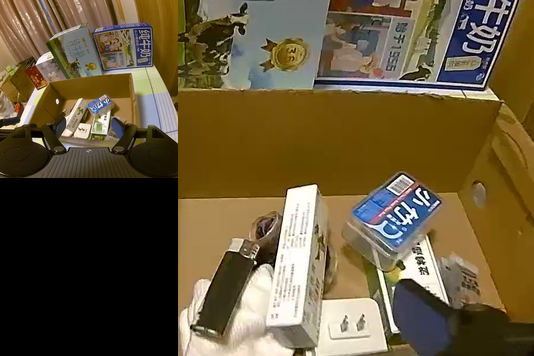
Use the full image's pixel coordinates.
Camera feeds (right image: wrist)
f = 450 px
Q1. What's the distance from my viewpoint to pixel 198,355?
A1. That's 26.6 centimetres.

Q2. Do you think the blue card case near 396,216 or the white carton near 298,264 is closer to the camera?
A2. The white carton is the nearer one.

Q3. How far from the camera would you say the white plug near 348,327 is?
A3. It's 31.7 centimetres away.

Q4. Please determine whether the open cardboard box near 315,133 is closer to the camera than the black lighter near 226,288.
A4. No.

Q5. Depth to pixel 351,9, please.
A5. Pixel 351,9 sits about 50.4 centimetres away.

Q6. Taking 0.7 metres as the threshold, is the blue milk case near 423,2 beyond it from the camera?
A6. No.

